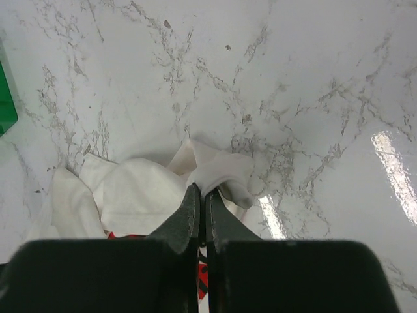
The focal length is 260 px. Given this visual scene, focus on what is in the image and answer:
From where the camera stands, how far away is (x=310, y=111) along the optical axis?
0.252 metres

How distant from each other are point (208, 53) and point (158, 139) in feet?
0.423

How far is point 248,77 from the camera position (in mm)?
279

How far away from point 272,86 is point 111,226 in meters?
0.278

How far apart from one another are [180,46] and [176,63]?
0.021 metres

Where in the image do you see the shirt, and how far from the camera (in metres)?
(140, 196), 0.327 metres

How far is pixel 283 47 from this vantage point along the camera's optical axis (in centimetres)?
25.8

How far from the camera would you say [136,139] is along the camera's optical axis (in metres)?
0.367

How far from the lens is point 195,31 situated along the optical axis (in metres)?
0.304

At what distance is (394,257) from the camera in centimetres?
23.0

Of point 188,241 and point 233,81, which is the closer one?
point 188,241

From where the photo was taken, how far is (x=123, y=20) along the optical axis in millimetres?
357

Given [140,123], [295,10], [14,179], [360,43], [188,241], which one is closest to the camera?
[188,241]

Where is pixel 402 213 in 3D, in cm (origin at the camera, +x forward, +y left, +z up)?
(22.4, -17.3, -5.0)

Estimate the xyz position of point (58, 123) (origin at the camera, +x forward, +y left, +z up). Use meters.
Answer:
(0.453, 0.266, 0.060)

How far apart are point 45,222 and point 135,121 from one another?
32.5 cm

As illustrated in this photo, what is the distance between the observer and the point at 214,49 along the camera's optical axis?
29.5cm

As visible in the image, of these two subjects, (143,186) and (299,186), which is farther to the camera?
(143,186)
